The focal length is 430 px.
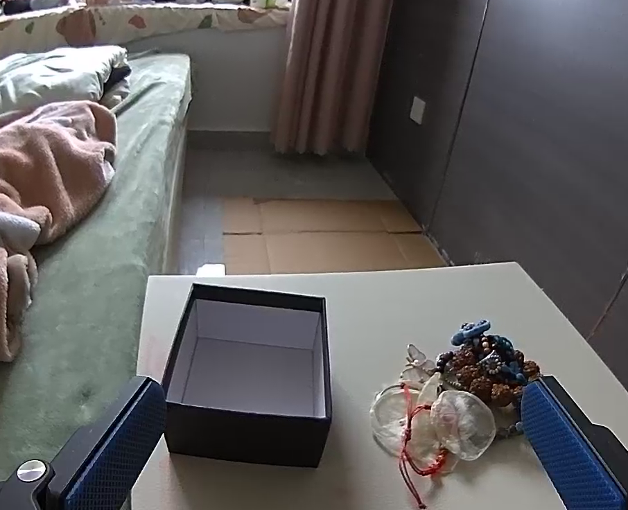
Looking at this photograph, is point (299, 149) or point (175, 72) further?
point (299, 149)

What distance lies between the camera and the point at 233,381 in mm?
318

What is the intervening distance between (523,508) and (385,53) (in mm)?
1827

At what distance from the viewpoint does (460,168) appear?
1227mm

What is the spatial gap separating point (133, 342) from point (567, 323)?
1.459 ft

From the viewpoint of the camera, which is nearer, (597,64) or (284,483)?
(284,483)

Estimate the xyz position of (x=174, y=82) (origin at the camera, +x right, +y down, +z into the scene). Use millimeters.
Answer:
(-410, -497, 1118)

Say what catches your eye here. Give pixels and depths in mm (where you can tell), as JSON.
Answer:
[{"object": "open black box", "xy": [251, 383], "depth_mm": 318}, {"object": "brown bead bracelet", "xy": [498, 376]}, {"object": "red cord bracelet", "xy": [418, 459]}, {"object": "bed", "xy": [82, 328], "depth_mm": 336}]

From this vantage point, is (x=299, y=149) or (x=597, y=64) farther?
(x=299, y=149)

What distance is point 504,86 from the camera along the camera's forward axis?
99.4cm

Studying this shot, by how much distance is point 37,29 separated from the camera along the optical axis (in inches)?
52.29

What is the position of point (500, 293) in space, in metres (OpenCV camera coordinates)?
(0.212, 0.044, 0.453)

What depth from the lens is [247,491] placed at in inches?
9.56

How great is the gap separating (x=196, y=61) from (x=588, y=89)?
1465 millimetres

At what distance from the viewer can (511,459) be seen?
27.5 centimetres

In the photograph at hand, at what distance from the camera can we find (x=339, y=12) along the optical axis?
1466mm

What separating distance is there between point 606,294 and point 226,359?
0.749m

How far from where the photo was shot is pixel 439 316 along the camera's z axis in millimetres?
414
